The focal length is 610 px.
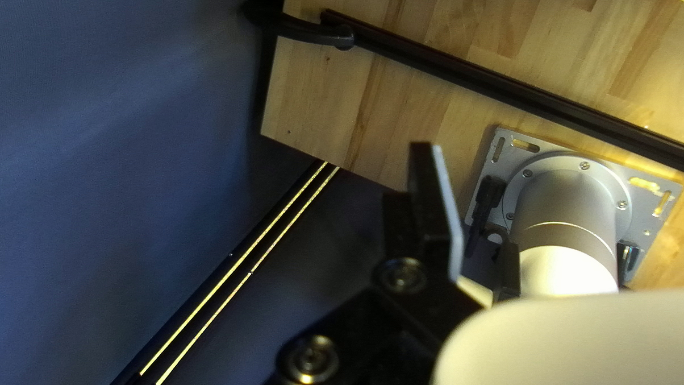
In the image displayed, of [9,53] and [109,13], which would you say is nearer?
[9,53]

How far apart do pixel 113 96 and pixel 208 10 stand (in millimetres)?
133

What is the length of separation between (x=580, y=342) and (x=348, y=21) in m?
0.565

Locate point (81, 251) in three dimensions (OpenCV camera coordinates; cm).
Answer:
(-22.0, 5.0, 51.2)

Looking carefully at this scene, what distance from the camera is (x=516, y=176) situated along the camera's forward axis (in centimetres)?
62.1

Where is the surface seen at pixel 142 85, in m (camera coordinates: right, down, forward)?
(-0.165, -0.089, 0.498)

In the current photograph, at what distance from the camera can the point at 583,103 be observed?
0.569m

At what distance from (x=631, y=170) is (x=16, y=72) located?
1.731ft

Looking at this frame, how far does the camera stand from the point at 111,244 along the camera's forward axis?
55.3cm

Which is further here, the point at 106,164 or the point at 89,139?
the point at 106,164

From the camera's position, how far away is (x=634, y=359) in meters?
0.068

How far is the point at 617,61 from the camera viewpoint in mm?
541

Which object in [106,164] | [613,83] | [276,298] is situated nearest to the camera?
[106,164]

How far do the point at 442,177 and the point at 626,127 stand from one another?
50.1cm

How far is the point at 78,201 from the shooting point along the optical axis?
482 millimetres

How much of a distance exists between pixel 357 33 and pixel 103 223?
30.0 centimetres

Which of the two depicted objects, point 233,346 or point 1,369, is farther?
point 233,346

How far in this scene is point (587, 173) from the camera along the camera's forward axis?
22.05 inches

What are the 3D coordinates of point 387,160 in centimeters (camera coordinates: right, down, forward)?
(5.3, -3.7, 68.0)

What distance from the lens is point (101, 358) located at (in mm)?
626

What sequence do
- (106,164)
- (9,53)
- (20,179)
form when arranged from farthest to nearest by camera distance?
(106,164)
(20,179)
(9,53)

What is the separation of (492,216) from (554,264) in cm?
20.1

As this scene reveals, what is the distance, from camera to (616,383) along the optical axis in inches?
2.59
